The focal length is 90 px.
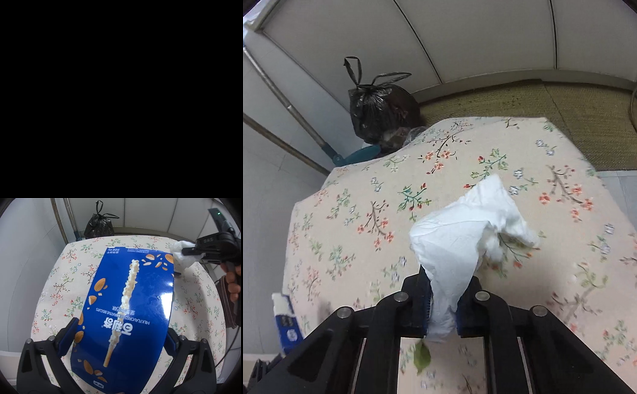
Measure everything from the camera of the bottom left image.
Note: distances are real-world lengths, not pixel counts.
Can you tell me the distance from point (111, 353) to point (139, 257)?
0.11 meters

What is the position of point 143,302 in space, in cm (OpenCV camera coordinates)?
(2.5, 0.8, 8.3)

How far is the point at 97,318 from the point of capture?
3.48 inches

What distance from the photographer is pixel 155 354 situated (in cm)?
6.3

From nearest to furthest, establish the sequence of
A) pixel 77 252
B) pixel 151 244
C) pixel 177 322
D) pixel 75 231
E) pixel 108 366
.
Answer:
pixel 108 366, pixel 177 322, pixel 77 252, pixel 151 244, pixel 75 231

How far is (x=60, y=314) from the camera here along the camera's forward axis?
0.17m

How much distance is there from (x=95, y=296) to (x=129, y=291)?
1.45 inches

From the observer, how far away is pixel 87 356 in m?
0.08

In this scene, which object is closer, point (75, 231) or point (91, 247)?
point (91, 247)

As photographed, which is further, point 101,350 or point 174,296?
point 174,296

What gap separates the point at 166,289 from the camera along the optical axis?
0.266ft

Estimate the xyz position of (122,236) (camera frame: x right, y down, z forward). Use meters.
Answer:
(0.020, -0.191, 0.267)

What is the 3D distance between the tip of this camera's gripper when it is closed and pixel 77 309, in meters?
0.09

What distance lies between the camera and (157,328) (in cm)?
7.2

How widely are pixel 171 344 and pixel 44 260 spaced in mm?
492

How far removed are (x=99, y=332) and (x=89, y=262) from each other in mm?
180

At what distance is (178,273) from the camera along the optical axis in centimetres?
20.4

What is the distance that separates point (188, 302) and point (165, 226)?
745 millimetres

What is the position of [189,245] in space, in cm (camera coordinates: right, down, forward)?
(14.7, -9.7, 12.4)

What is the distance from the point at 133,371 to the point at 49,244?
1.753ft

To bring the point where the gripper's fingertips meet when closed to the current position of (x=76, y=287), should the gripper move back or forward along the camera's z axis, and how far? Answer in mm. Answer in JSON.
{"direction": "forward", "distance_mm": 57}

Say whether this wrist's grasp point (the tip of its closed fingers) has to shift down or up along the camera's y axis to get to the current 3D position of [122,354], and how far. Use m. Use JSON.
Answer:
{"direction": "down", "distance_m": 0.020}

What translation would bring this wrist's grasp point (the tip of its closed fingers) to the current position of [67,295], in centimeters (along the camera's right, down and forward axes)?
(-10.7, -3.1, 5.2)

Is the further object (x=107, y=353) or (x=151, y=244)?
(x=151, y=244)

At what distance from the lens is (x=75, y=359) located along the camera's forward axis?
7.7cm

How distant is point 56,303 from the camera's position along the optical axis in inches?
7.02

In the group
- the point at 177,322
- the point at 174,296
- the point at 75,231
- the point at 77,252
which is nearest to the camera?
the point at 177,322
